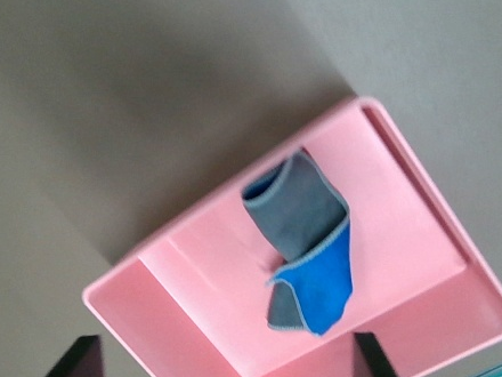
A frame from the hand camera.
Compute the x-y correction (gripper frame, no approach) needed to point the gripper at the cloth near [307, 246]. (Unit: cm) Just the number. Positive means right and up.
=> 6.1, -3.6
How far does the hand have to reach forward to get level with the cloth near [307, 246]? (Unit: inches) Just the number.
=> 10.5
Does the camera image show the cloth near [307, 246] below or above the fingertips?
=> above
